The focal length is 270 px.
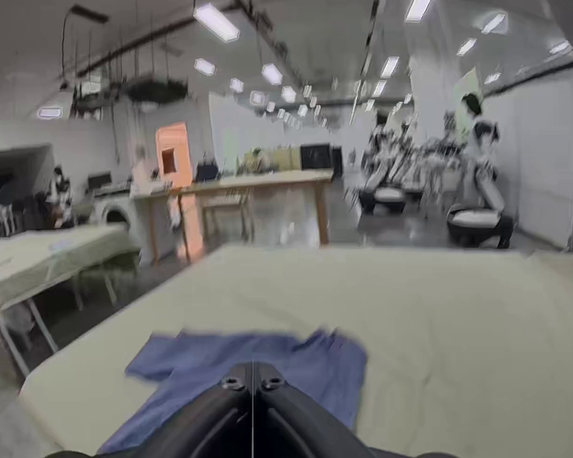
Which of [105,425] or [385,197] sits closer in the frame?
[105,425]

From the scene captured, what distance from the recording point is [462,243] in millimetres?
2379

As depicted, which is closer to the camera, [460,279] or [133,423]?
[133,423]

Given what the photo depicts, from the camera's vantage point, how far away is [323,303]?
74.2 cm

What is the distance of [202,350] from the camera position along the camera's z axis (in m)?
0.538

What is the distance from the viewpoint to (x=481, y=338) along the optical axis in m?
0.505

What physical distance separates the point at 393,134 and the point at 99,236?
3738 millimetres

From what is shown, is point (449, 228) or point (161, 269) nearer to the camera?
point (161, 269)

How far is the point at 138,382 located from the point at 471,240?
2.800m

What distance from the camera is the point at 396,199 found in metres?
3.653

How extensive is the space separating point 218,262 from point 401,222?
3.132m

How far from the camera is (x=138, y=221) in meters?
2.335

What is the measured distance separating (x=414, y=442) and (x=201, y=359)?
44.4 cm

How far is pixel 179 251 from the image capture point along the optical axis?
2807 mm

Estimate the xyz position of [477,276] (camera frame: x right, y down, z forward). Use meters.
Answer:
(0.709, 0.159, 0.823)

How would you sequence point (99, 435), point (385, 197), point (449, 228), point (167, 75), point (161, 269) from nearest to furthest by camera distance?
point (99, 435)
point (161, 269)
point (449, 228)
point (385, 197)
point (167, 75)

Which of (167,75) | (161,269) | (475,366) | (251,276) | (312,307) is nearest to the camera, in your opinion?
(475,366)

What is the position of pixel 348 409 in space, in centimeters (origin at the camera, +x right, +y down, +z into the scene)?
(11.3, 29.7, 37.4)

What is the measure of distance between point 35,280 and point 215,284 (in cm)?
99.9

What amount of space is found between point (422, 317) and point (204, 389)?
1.813 feet

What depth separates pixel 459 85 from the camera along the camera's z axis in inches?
178.51

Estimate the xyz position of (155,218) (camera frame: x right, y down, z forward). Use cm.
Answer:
(-125.6, -11.2, 236.2)

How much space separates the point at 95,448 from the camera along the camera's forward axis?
252mm
